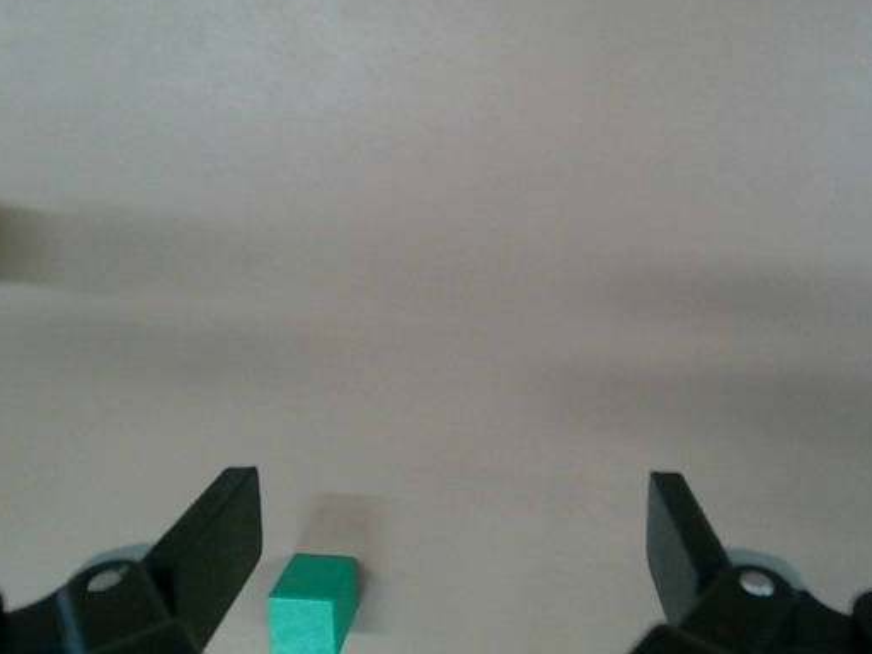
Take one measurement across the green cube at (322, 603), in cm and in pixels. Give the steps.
Actual size ~ 6.8 cm
Edge pixels: (268, 603), (358, 603)
Size in the image = 358 - 268 = 90 px
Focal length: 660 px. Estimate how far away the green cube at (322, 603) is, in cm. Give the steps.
Depth = focal length * actual size / size in the image = 660 * 6.8 / 90 = 49.9 cm
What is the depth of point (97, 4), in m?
0.446
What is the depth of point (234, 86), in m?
0.450
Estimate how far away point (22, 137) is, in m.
0.465
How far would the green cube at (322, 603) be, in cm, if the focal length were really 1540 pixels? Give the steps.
Depth = focal length * actual size / size in the image = 1540 * 6.8 / 90 = 116.4 cm
